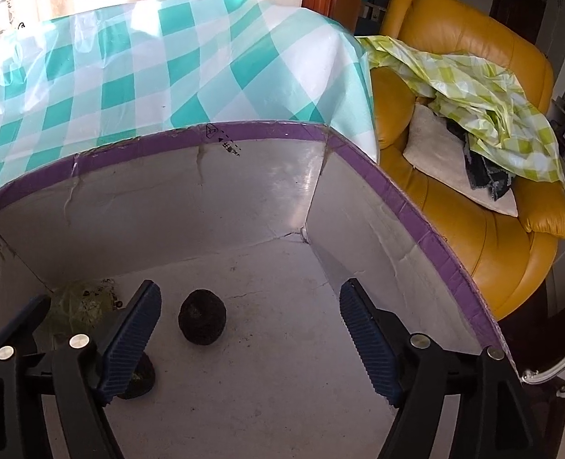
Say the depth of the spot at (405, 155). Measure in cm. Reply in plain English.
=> Somewhere near 73.4cm.
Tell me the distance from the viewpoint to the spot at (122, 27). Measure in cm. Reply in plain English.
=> Somewhere near 32.5cm.
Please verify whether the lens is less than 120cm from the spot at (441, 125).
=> Yes.
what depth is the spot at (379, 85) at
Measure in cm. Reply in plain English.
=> Close to 74.8cm.
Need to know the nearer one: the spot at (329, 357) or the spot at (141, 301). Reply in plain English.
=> Closer: the spot at (141, 301)
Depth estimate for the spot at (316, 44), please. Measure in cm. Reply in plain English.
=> The camera is 20.7cm from the spot at (316, 44).
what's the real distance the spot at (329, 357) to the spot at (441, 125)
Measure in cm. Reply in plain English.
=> I get 91.9cm.
